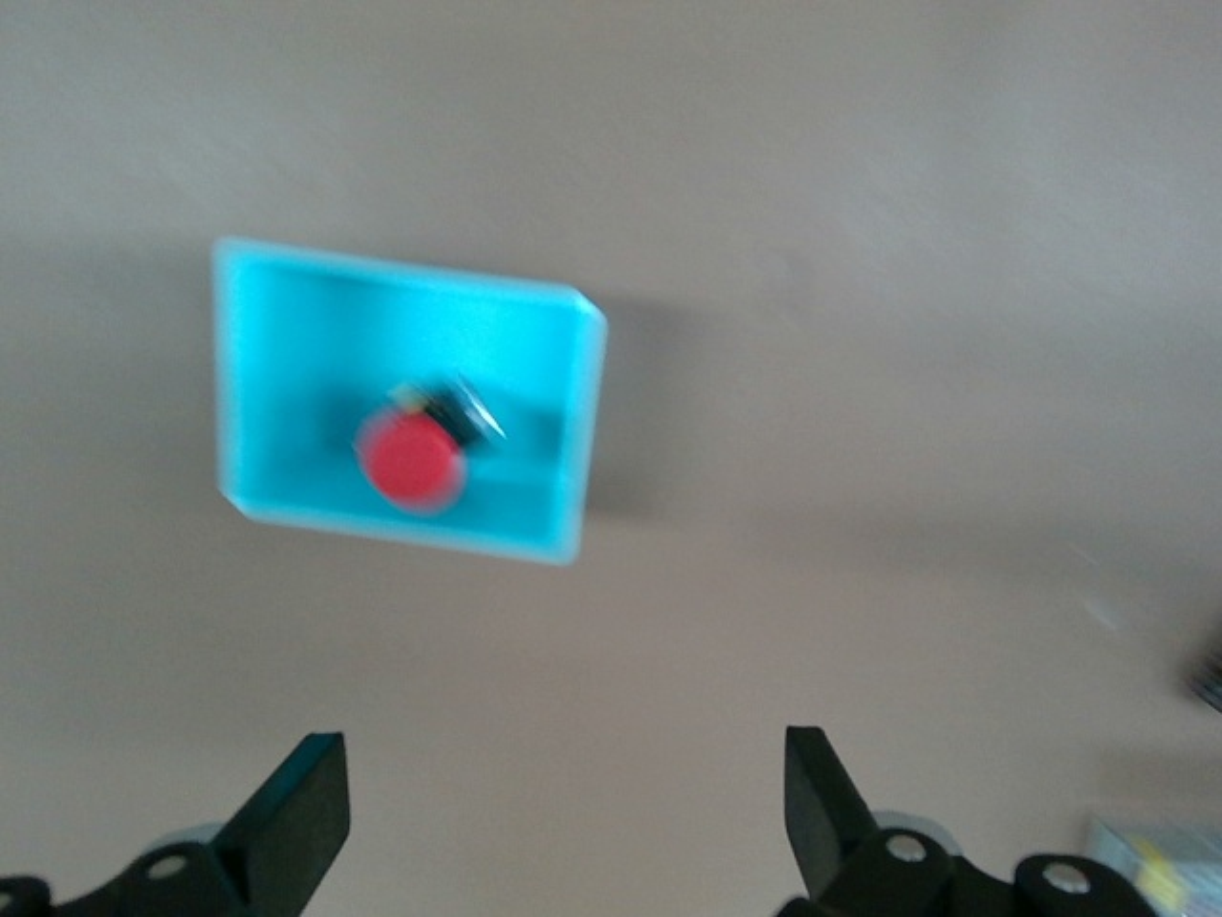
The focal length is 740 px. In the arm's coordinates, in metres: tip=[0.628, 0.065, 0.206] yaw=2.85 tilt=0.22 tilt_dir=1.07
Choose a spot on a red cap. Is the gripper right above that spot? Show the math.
Red cap: pixel (413, 459)
Spot straight below the gripper: (616, 462)
Gap right in the picture ≈ -0.075 m
Gap up in the picture ≈ 0.026 m
Picture right, in the arm's axes = (cos(yaw), sin(yaw)) = (cos(2.85), sin(2.85)) = (-0.958, 0.287)
Picture up, in the arm's axes = (-sin(yaw), cos(yaw)) = (-0.287, -0.958)
Move = gap right · picture right + gap up · picture up = -0.075 · (-0.958, 0.287) + 0.026 · (-0.287, -0.958) = (0.064, -0.046) m
Goal = tip + move = (0.628, 0.065) + (0.064, -0.046) = (0.692, 0.019) m
Distance to move = √(0.064² + (-0.046)²) = 0.079 m
Lined up (within 0.02 m)? 0.079 ≥ 0.02, so no
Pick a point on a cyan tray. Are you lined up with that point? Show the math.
Cyan tray: pixel (545, 335)
Spot straight below the gripper: (616, 462)
Gap right in the picture ≈ -0.032 m
Gap up in the picture ≈ 0.062 m
Picture right, in the arm's axes = (cos(yaw), sin(yaw)) = (cos(2.85), sin(2.85)) = (-0.958, 0.287)
Picture up, in the arm's axes = (-sin(yaw), cos(yaw)) = (-0.287, -0.958)
Move = gap right · picture right + gap up · picture up = -0.032 · (-0.958, 0.287) + 0.062 · (-0.287, -0.958) = (0.013, -0.069) m
Goal = tip + move = (0.628, 0.065) + (0.013, -0.069) = (0.641, -0.004) m
Distance to move = √(0.013² + (-0.069)²) = 0.070 m
Lined up (within 0.02 m)? 0.070 ≥ 0.02, so no
